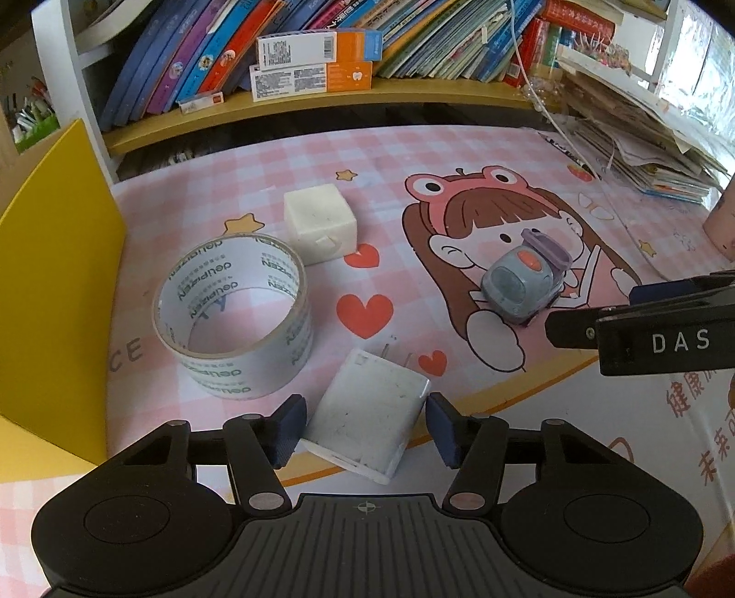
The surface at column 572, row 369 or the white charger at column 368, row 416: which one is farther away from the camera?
Looks like the surface at column 572, row 369.

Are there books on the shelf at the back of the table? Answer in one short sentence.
Yes, there are books lined up on the shelf.

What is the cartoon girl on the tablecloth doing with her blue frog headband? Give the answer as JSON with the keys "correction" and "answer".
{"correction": "The frog headband is pink, not blue.", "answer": "She is wearing it on her head."}

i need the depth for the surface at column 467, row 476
Somewhere near 6.8 cm.

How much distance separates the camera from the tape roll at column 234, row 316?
I'd estimate 20.1 cm.

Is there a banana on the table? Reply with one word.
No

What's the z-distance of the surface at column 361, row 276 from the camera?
That's 22.4 cm.

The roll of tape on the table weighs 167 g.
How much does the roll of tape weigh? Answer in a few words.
It weighs 167 g.

